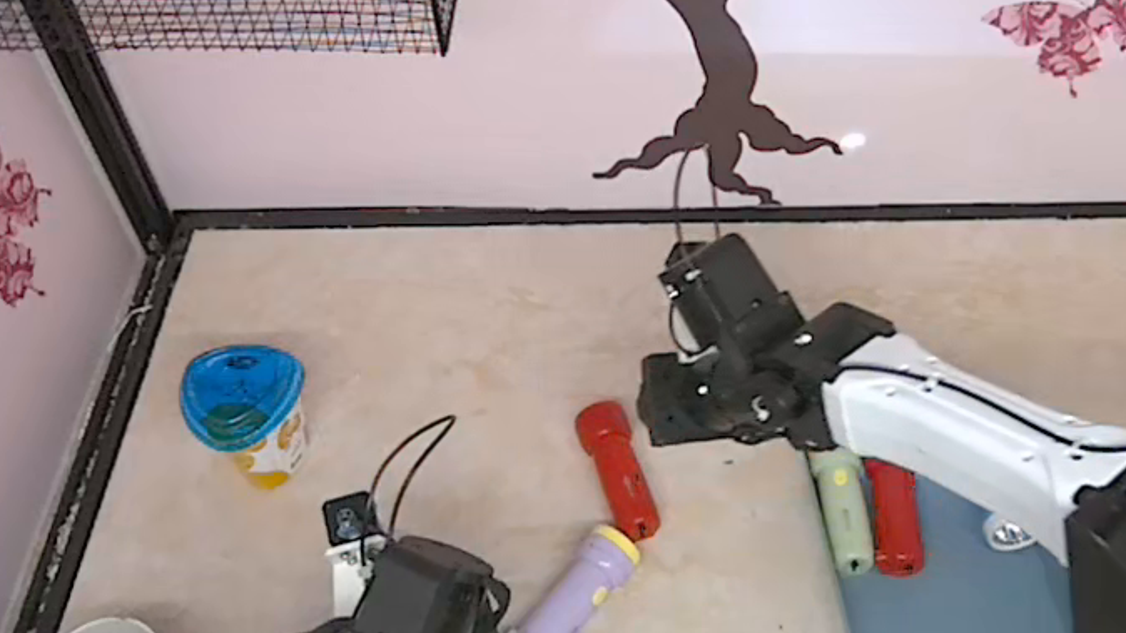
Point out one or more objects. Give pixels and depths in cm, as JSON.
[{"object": "blue lidded snack cup", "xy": [241, 400], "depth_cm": 96.1}]
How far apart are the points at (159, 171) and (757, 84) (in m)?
0.608
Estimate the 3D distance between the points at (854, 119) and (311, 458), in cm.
61.6
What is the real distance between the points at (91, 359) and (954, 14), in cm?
88.6
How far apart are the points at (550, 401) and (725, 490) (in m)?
0.182
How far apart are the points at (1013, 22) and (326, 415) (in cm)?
73.0
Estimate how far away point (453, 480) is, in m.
1.048
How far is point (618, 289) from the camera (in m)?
1.180
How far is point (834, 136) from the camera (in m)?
1.224
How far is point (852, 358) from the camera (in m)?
0.705
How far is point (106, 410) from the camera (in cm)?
114.4
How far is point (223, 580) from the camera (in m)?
0.985
